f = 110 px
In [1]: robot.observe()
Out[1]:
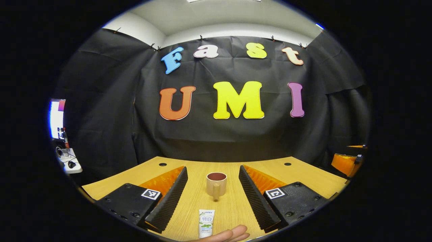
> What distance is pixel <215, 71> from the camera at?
approx. 72.6 cm
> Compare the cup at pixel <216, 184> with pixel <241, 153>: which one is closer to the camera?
the cup at pixel <216, 184>
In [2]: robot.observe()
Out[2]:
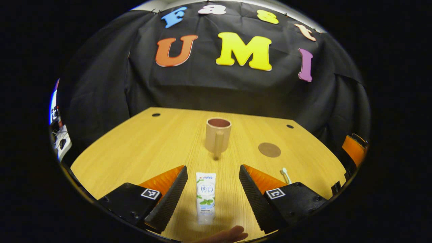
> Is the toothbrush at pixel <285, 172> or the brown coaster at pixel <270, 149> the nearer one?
the toothbrush
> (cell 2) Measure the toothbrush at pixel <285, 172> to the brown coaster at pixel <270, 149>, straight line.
approx. 12.7 cm
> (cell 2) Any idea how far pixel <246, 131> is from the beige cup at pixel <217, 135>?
approx. 24.0 cm
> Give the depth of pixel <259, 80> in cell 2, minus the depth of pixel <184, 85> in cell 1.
-19.7 cm
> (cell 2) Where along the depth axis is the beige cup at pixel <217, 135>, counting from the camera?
approx. 26.9 cm
